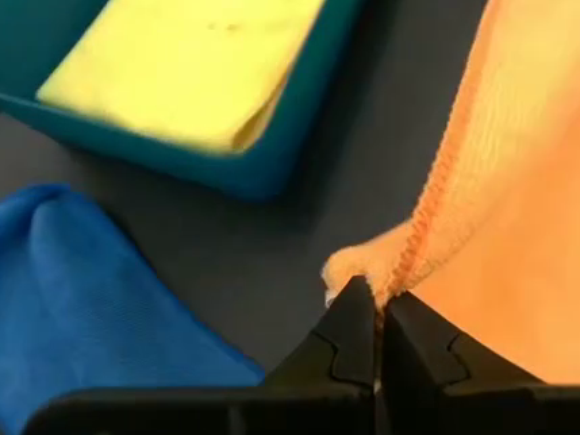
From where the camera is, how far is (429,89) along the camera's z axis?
0.266 m

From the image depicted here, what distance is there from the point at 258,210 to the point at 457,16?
0.183 m

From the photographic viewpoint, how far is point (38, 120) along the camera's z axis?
25.6 centimetres

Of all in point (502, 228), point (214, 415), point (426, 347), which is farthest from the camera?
point (502, 228)

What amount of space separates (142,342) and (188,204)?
0.085 meters

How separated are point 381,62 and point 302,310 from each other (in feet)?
0.542

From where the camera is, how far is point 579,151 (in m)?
0.224

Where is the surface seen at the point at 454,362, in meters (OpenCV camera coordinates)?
(0.024, 0.021, 0.061)

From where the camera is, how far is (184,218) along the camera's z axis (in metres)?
0.268

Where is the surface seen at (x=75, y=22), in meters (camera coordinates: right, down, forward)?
(-0.141, -0.130, 0.305)

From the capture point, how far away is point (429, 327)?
0.074 m

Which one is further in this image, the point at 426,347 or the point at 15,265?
the point at 15,265

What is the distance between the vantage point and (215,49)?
0.930 ft

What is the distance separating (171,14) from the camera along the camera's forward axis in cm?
30.2

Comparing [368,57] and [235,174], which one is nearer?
[235,174]

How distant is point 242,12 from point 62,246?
0.592ft

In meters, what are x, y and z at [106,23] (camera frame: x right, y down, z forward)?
(-0.123, -0.131, 0.308)

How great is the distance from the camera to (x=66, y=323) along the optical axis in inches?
9.05

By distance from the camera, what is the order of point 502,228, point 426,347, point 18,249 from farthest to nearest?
point 18,249 → point 502,228 → point 426,347

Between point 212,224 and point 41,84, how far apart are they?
14.7cm

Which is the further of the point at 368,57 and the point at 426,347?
the point at 368,57

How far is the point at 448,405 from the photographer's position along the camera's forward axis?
2.11 inches

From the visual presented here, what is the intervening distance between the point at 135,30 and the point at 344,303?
0.920 ft
